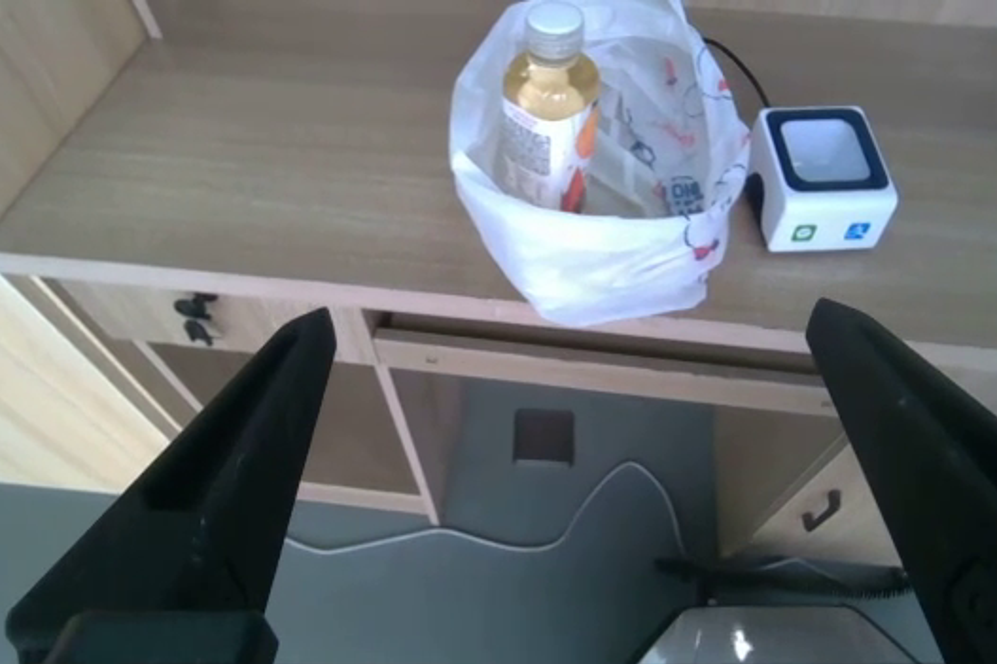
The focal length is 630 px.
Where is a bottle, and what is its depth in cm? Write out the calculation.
Location: (551, 82)
Edge pixels: (504, 104), (597, 109)
Span in pixels = sqrt((597 - 504)^2 + (109 - 104)^2) = 93 px
True span: about 6.2 cm
Depth = focal length * true span / span in pixels = 630 * 6.2 / 93 = 42.0 cm
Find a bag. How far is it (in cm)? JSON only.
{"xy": [613, 263], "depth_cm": 39.7}
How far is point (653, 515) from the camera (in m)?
1.06
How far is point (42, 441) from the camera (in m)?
0.86
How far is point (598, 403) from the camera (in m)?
1.19
